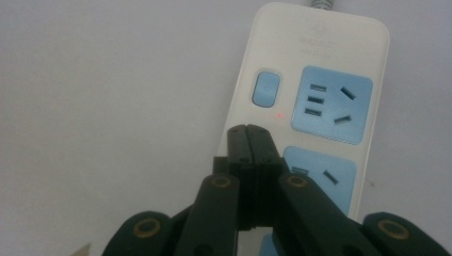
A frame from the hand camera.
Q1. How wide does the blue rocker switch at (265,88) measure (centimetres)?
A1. 1.2 centimetres

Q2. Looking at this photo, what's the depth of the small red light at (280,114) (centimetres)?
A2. 11.7 centimetres

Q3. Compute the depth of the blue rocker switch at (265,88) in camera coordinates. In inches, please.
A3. 4.7 inches

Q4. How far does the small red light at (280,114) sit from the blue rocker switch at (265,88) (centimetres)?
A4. 1.6 centimetres

